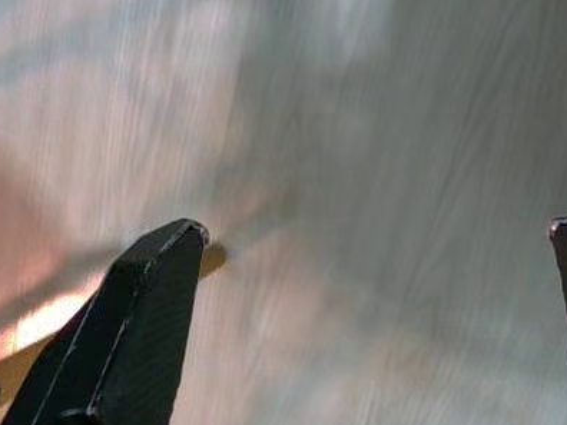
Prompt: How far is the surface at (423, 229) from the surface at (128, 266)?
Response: Approximately 15.6 inches.

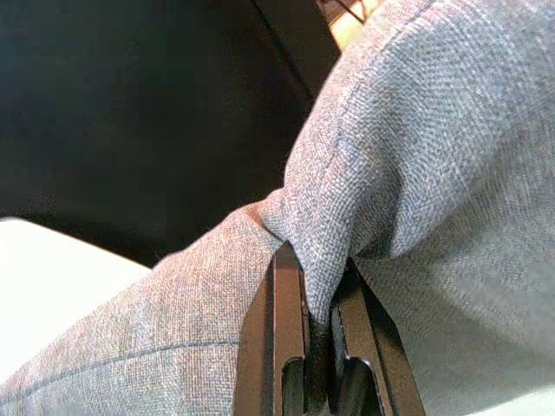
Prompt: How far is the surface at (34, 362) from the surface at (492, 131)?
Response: Approximately 6.6 inches.

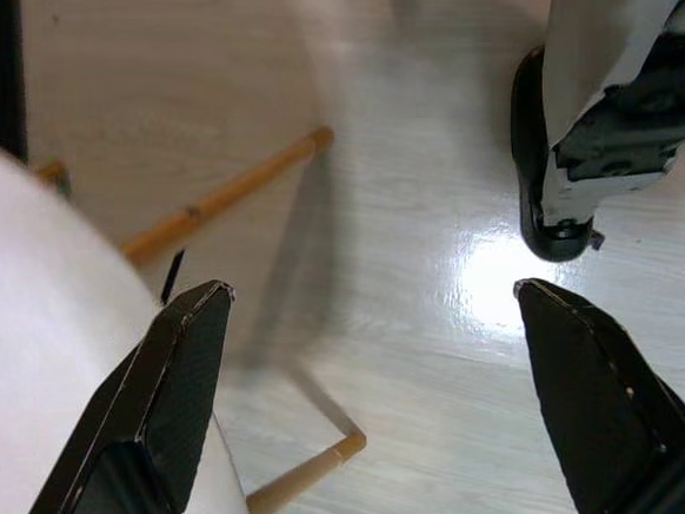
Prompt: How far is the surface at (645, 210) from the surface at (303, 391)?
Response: Approximately 17.3 inches.

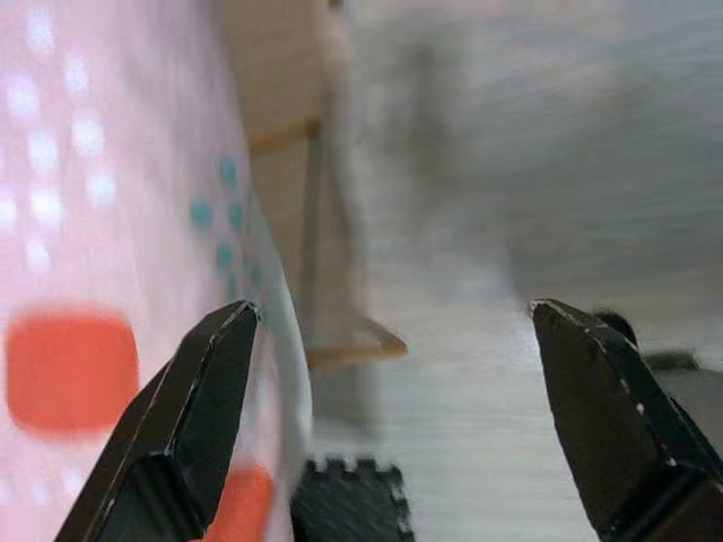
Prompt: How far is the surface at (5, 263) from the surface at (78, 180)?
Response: Approximately 1.2 inches.

